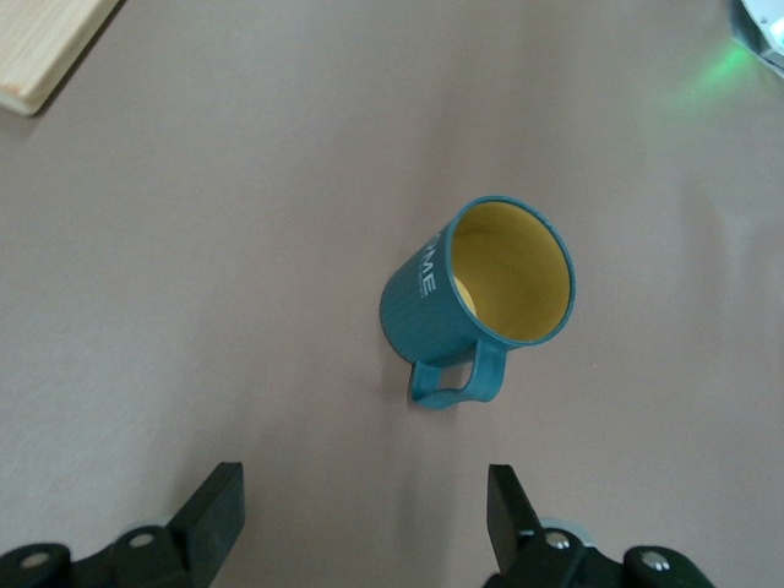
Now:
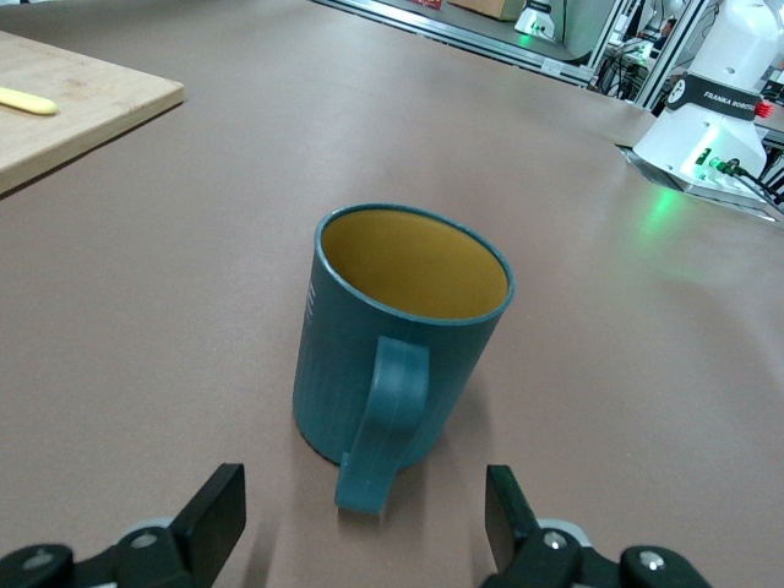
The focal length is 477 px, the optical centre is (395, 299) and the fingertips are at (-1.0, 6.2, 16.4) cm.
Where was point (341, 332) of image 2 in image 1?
[449, 324]
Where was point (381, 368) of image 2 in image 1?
[477, 369]
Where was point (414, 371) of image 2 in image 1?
[497, 372]
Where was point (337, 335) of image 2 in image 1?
[445, 323]
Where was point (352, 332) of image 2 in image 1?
[457, 327]
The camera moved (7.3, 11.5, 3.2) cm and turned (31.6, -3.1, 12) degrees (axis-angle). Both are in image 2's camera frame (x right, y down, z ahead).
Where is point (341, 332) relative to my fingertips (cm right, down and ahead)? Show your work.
Same point in image 1: (449, 324)
Lens distortion: small
Corrected for the turn = (449, 324) rotated by (-31.6, 3.1, -12) degrees = (527, 608)
Parallax in y = 608 - 332 = 276 px
Pixels from centre = 608 - 299 = 309 px
Depth = (focal length × move down - pixels from centre × move ahead) / parallax = (477 × 11.5 - 309 × 3.2) / 276 = (5485.5 - 988.8) / 276 = 4496.7 / 276 = 16.3 cm
Right of the camera = (x - centre x) × depth / focal length = (341 - 395) × 16.3 / 477 = -1.8 cm
Down from the camera = (y - centre y) × depth / focal length = (332 - 299) × 16.3 / 477 = 1.1 cm
Offset = (right, down, depth) - fingertips = (-1.8, 1.1, 16.3) - (-1.0, 6.2, 16.4) = (-0.8, -5.1, -0.1) cm
Between the fingers? no
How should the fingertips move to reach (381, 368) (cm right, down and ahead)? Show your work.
Same point in image 1: (477, 369)
Lens distortion: small
Corrected for the turn = (477, 369) rotated by (-31.6, 3.1, -12) degrees = (581, 668)
Parallax in y = 668 - 368 = 300 px
Pixels from centre = 668 - 299 = 369 px
Depth = (focal length × move down - pixels from centre × move ahead) / parallax = (477 × 11.5 - 369 × 3.2) / 300 = (5485.5 - 1180.8) / 300 = 4304.7 / 300 = 14.3 cm
Right of the camera = (x - centre x) × depth / focal length = (381 - 395) × 14.3 / 477 = -0.4 cm
Down from the camera = (y - centre y) × depth / focal length = (368 - 299) × 14.3 / 477 = 2.1 cm
Offset = (right, down, depth) - fingertips = (-0.4, 2.1, 14.3) - (-1.0, 6.2, 16.4) = (0.6, -4.1, -2.1) cm
Between the fingers? no
